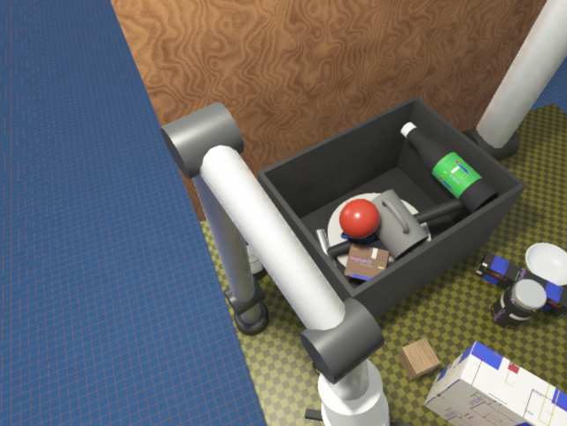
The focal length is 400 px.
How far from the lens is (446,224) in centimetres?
91.7

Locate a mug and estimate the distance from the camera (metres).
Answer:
(396, 226), 0.736 metres

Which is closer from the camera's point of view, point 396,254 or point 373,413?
point 373,413

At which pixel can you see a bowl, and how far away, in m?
[550,264], 0.845 m

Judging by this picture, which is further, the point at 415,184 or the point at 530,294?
the point at 415,184

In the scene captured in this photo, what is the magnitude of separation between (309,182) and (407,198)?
0.276 meters

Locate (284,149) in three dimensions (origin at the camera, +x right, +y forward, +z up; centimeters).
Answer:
(0.5, 115.4, 18.4)

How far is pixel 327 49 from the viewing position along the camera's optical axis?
0.939 metres

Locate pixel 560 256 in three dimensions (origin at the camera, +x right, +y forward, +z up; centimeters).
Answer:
(60.6, 83.7, -9.6)

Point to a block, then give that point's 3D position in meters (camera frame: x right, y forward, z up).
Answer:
[418, 358], at (0.245, 0.704, -0.263)

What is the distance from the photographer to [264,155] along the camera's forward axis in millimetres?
1142

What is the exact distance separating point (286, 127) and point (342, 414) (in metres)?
0.831

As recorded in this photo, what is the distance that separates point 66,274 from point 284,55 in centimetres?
154.7

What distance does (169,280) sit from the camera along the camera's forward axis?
1.841 m

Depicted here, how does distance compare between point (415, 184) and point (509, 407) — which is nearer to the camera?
point (509, 407)

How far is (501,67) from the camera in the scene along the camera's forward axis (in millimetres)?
1231

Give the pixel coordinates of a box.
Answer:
[512, 273]

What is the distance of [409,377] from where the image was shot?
0.730 metres

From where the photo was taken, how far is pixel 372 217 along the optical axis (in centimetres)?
70.6

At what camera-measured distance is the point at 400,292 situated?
2.483ft

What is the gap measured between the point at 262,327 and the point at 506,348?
0.478 metres
